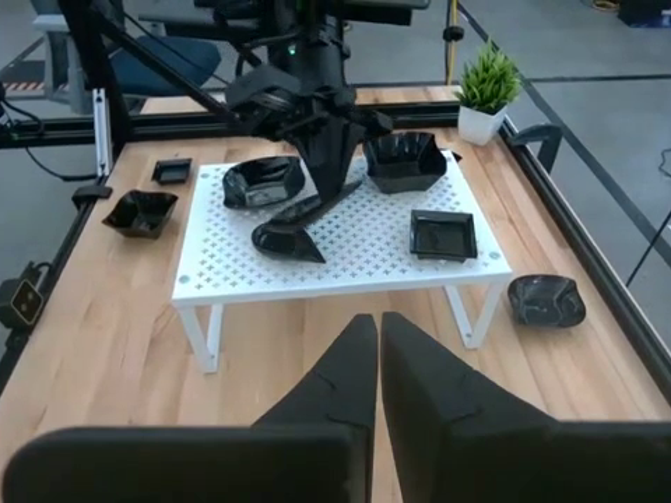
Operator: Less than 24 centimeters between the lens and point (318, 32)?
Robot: No
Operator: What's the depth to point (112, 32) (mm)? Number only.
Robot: 735
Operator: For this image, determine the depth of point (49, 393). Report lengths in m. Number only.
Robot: 0.489
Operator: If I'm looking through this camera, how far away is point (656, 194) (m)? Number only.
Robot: 2.114
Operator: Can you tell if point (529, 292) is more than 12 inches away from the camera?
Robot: Yes
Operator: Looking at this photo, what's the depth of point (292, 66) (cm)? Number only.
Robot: 40.2
